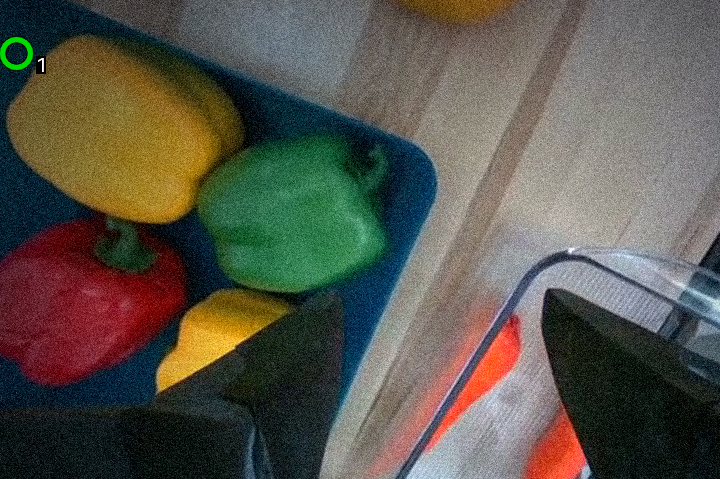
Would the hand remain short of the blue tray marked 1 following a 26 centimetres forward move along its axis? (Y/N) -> N
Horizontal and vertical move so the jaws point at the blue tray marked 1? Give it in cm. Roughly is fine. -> left by 17 / up by 6
